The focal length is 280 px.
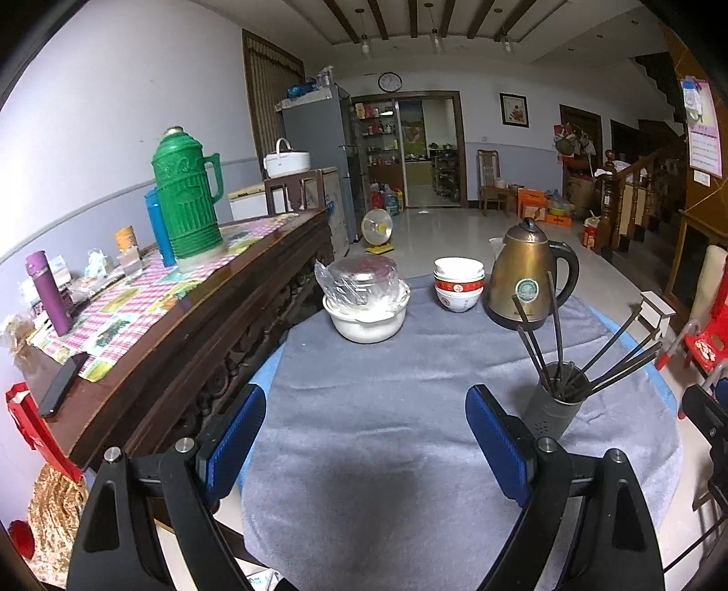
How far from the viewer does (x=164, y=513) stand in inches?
9.91

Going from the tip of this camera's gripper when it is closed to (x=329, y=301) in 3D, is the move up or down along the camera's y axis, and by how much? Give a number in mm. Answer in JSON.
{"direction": "up", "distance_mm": 58}

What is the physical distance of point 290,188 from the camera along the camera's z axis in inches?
59.41

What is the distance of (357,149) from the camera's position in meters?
3.019

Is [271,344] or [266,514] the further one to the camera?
[271,344]

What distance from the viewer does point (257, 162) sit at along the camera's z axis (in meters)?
2.116

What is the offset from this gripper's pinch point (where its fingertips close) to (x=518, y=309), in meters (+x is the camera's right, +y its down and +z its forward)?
(0.180, -0.038, 0.157)

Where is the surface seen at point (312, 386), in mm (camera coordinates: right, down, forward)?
(-91, 134, 486)

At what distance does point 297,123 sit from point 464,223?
240.0cm

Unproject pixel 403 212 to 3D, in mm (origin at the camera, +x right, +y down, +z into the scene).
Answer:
(644, -1610, 4247)

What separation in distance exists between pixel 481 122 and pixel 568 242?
2.390m

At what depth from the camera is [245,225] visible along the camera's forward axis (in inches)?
34.57

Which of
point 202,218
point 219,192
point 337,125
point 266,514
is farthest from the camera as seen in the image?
point 337,125

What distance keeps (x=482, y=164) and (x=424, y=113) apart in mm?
1319

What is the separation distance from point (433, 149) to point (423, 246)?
2.616 metres

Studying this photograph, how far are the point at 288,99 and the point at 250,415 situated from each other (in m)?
3.205

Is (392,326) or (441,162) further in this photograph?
(441,162)

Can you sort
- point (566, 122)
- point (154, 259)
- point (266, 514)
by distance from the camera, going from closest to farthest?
point (266, 514) < point (154, 259) < point (566, 122)

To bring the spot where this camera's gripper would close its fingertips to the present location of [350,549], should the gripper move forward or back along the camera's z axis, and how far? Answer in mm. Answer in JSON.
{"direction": "forward", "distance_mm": 110}

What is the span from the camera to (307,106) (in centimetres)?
225.0

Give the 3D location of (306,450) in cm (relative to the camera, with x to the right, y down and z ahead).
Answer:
(-8.4, 20.4, 37.3)

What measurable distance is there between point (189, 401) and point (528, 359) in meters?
0.596

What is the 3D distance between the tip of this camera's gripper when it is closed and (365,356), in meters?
0.418

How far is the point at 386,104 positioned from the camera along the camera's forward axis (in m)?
3.667

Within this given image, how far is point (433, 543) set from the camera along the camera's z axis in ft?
0.769

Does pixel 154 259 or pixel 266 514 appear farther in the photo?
pixel 154 259

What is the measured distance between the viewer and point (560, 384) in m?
0.310
